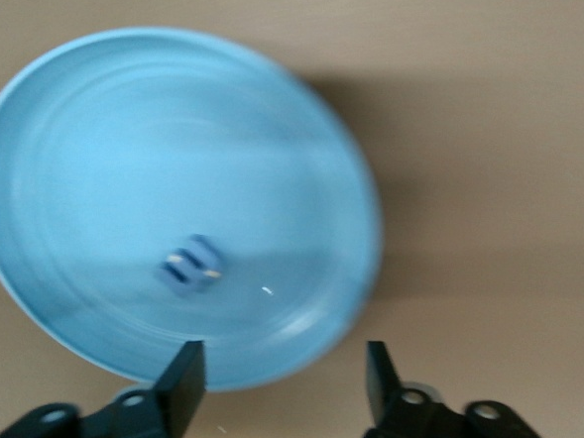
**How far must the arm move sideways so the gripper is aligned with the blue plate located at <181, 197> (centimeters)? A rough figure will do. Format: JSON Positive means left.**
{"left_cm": 6}

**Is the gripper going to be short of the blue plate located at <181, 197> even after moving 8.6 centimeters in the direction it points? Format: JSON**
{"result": false}

